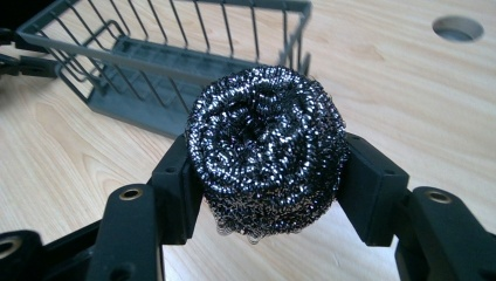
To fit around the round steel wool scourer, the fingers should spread 4.7 centimetres.
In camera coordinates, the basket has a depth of 28.4 centimetres.
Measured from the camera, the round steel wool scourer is 7.4 centimetres away.
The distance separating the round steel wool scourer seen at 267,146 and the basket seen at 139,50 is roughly 26.6 centimetres.
